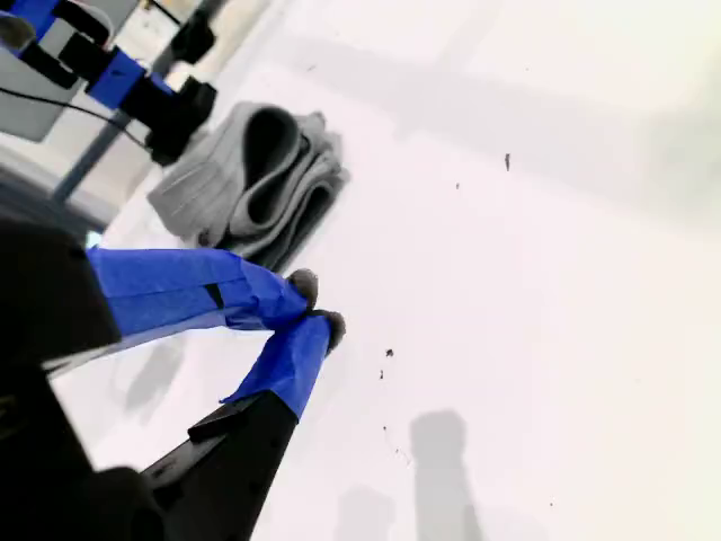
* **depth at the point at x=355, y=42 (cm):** 34
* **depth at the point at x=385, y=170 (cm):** 25
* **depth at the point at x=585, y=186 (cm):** 16
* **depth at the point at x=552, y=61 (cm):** 20
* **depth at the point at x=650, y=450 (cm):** 12
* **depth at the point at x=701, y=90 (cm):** 15
